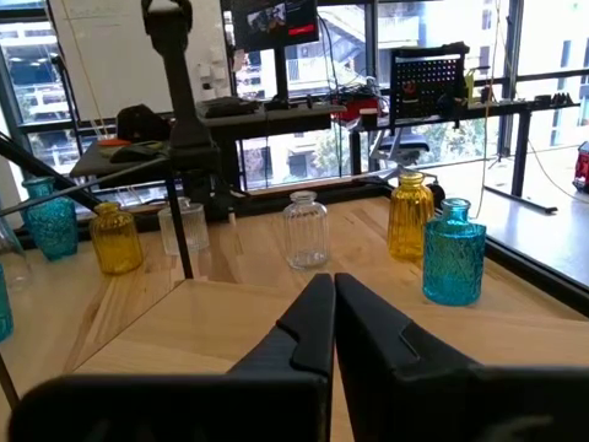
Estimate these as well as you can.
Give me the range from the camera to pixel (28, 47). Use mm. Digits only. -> 2964
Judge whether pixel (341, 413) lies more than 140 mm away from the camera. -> Yes
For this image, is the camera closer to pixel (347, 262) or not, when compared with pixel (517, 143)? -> Yes
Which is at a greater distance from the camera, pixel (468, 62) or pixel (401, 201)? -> pixel (468, 62)
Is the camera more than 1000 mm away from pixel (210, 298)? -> No
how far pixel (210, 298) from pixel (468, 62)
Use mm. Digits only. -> 2604
